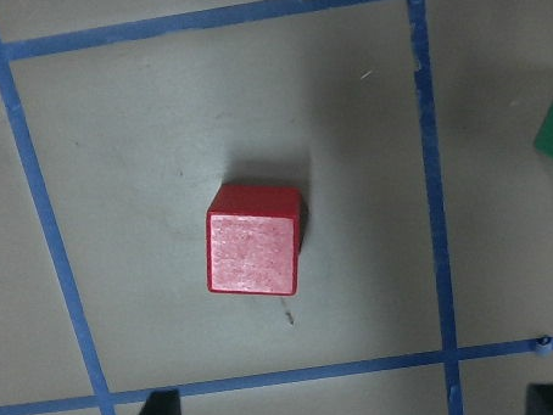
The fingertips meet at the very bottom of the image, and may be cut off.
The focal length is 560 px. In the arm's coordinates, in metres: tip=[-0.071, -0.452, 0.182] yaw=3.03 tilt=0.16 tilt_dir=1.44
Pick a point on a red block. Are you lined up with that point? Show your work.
Red block: at (251, 219)
Spot straight below the gripper: (327, 204)
Offset right in the picture ≈ -0.041 m
Offset up in the picture ≈ 0.007 m, after correcting for the viewing angle (in raw pixels, the point is below the landing spot)
Picture right, in the arm's axes = (cos(yaw), sin(yaw)) = (cos(3.03), sin(3.03)) = (-0.994, 0.111)
Picture up, in the arm's axes = (-sin(yaw), cos(yaw)) = (-0.111, -0.994)
Move = offset right * picture right + offset up * picture up = -0.041 * (-0.994, 0.111) + 0.007 * (-0.111, -0.994) = (0.040, -0.012) m
New position = tip + move = (-0.071, -0.452) + (0.040, -0.012) = (-0.031, -0.464) m
Length of the move = sqrt(0.040^2 + (-0.012)^2) = 0.042 m
Lined up (within 0.02 m)? 0.042 >= 0.02, so no
